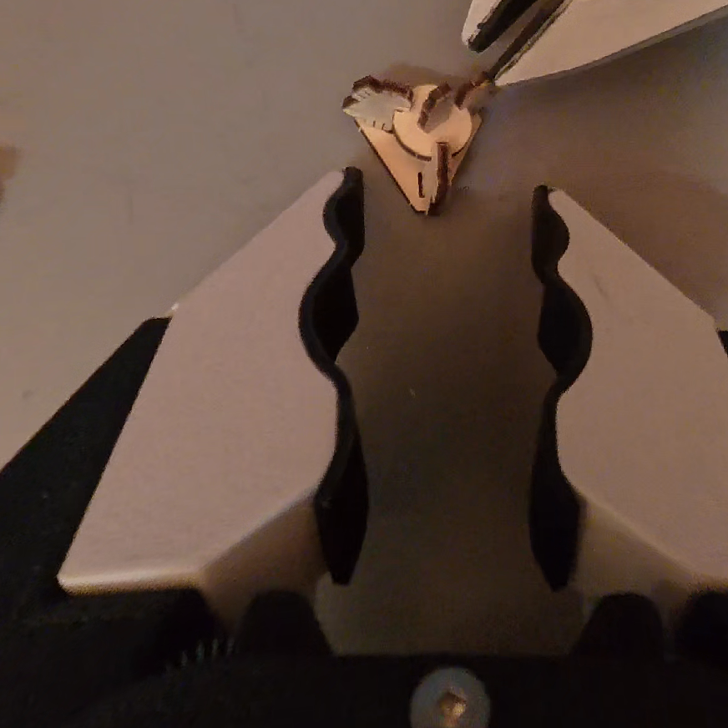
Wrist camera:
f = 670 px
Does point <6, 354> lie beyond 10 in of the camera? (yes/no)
No.
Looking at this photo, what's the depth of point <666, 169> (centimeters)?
15.8
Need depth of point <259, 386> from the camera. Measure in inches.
3.5
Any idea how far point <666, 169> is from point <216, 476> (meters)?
0.137
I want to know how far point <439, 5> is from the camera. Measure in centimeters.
15.5
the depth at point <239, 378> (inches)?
3.5
